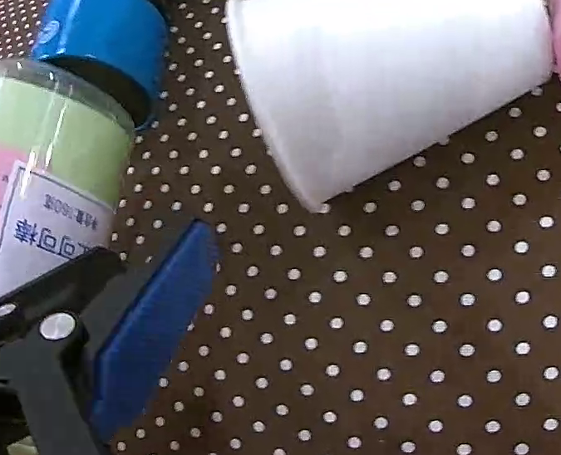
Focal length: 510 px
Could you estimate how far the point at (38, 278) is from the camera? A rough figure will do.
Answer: 6 inches
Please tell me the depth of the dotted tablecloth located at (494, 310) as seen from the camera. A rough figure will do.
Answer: 6 inches
